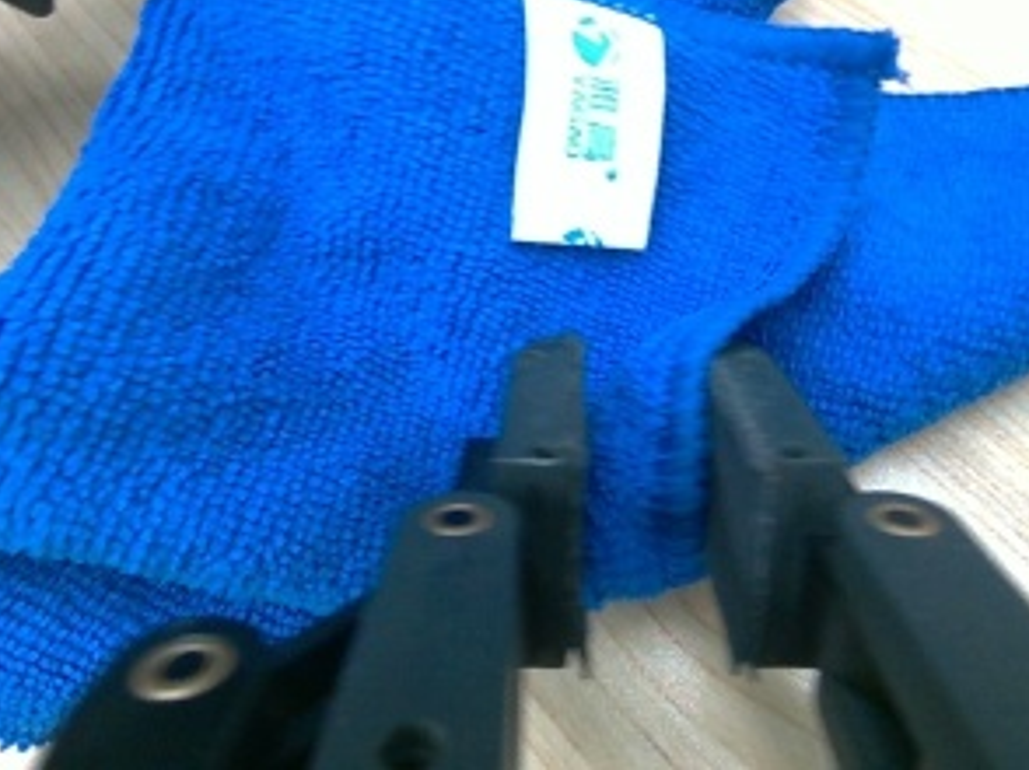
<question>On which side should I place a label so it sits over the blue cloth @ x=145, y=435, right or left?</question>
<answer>left</answer>
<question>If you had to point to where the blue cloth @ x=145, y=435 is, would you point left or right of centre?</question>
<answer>left</answer>
